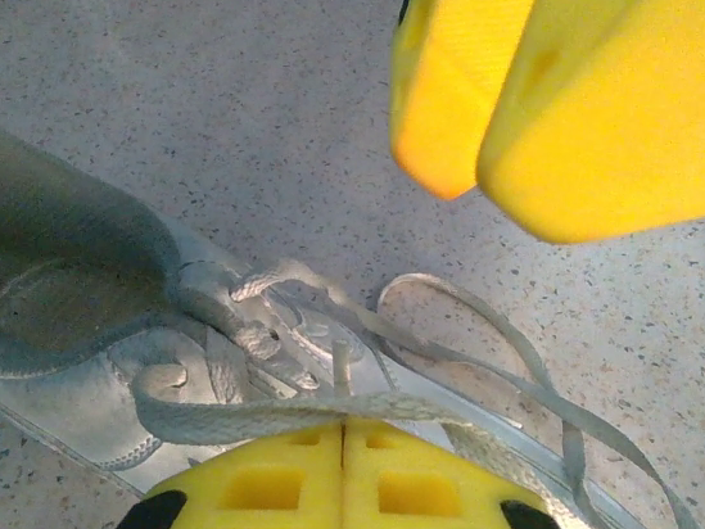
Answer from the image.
Judge whether the surface at 134,105 lies more than 63 cm away from the camera. (Y/N)
=> N
Distance of the surface at 270,229 relative to the surface at 134,105? Answer in centimetres. Just the number.
=> 13.8
Compared with the surface at 569,390, is the surface at 324,177 closer to the camera? (Y/N)
=> N
What's farther from the viewpoint: the surface at 270,229 or the surface at 357,17?
=> surface at 357,17
I want to know how far the surface at 288,438 is from the camera. Answer in centimetres. Just the number.
=> 8.1
